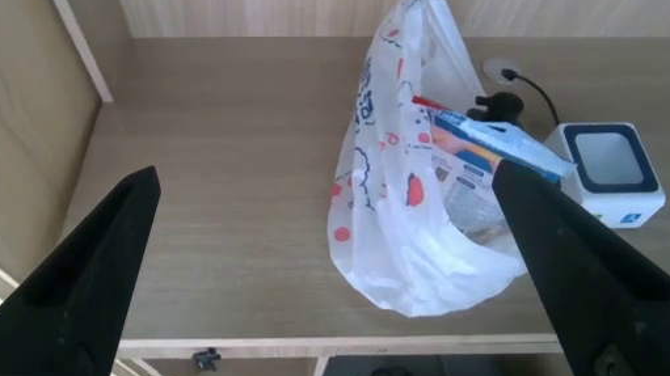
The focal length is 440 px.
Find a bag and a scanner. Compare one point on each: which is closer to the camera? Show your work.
Bag: at (403, 215), depth ≈ 39.8 cm
Scanner: at (607, 170), depth ≈ 48.1 cm
Comparison: 39.8 < 48.1
Answer: bag
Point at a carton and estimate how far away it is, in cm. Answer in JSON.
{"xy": [492, 147], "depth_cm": 40.0}
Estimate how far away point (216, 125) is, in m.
0.587
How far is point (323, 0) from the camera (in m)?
0.634
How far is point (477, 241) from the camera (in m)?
0.461
